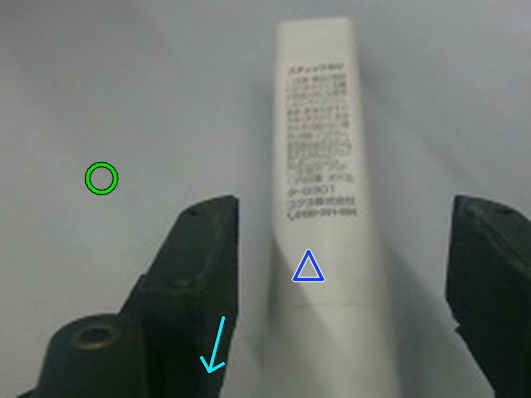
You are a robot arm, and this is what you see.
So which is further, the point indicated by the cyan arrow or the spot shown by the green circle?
the spot shown by the green circle
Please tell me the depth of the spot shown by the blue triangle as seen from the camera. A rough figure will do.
11 centimetres
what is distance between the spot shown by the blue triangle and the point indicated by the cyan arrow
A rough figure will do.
4 centimetres
